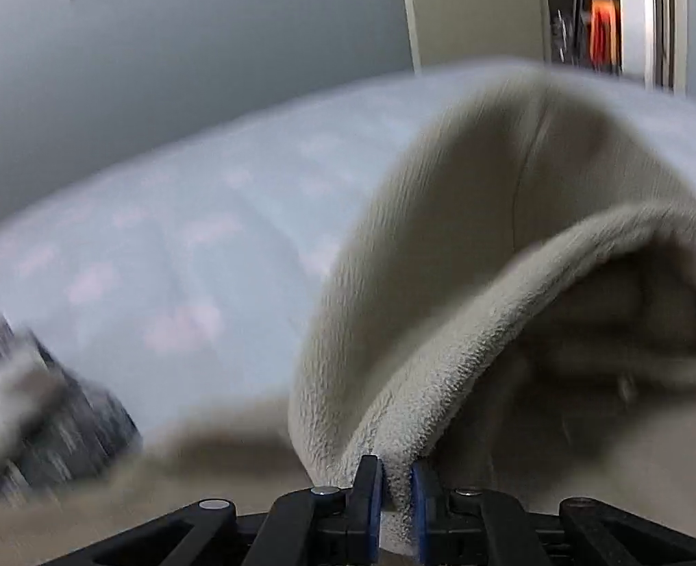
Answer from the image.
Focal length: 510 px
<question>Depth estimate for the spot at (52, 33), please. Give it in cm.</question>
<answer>The spot at (52, 33) sits about 131 cm away.</answer>
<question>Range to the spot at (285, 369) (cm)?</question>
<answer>The camera is 31 cm from the spot at (285, 369).</answer>
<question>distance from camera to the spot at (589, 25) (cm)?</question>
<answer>Close to 306 cm.</answer>
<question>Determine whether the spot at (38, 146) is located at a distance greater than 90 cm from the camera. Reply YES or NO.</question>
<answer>YES</answer>
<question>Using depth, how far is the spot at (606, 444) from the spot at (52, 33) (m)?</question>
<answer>My estimate is 1.81 m.</answer>
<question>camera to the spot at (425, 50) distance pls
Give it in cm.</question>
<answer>Around 179 cm.</answer>
